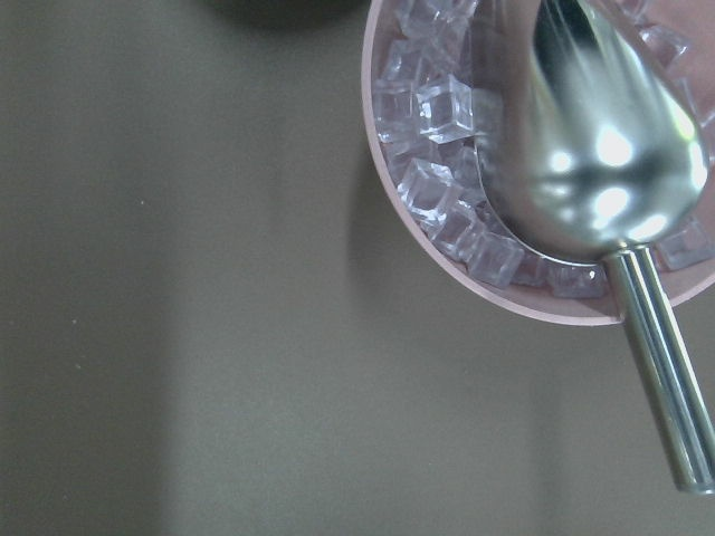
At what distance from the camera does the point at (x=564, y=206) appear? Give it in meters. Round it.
0.22 m.
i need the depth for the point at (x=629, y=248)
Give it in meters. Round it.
0.21 m.
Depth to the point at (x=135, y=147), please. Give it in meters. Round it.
0.28 m.
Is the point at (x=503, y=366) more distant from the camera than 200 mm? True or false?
True.
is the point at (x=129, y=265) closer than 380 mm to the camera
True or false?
True.
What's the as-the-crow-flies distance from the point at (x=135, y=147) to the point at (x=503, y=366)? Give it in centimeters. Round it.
25 cm.
